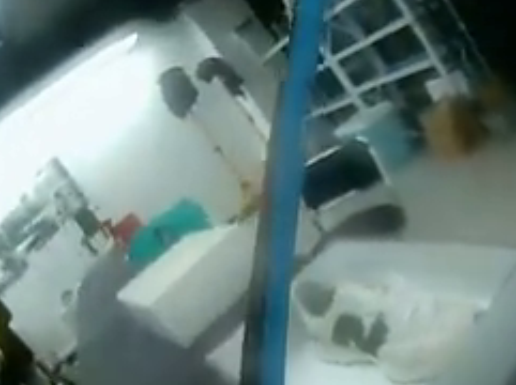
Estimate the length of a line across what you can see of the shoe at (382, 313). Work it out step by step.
Physical span ≈ 11.1 cm
Edge pixels: (368, 363), (393, 279)
Span in pixels = √((393 − 368)² + (363 − 279)²) = 88 px
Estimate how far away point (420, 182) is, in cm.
307.8
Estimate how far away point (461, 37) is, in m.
2.882
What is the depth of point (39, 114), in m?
3.913
